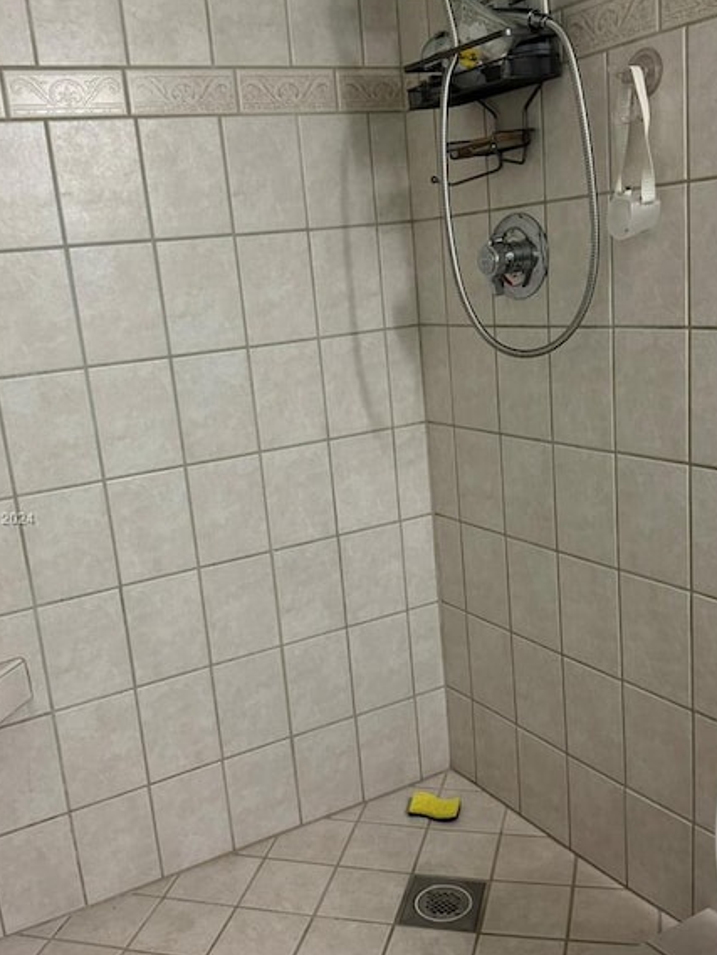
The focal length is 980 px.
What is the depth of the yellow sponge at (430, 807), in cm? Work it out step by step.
Opposite edges: (407, 802), (460, 813)
Physical span ≈ 12.3 cm
Span in the image = √((460 − 407)² + (813 − 802)²) = 54 px
Depth = focal length × physical span ÷ span in the image = 980 × 12.3 ÷ 54 = 223.2 cm
